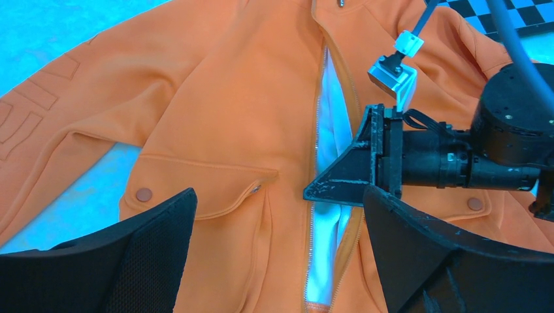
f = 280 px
Which direction, left or right, is a sideways-moving arm going if it passes over the round snap at column 144, row 194 before the zipper at column 318, row 124?
right

Were the flap pocket at column 196, row 176 moved across to the gripper's other side, would it appear right of the gripper in the image?
yes

Where should a robot be, right or left of the round snap at column 144, row 194, to pull it away from the side edge of the picture it's nearest?
right

When laying out callouts, which side of the flap pocket at column 196, row 176, right or left, is farther from the gripper?
left

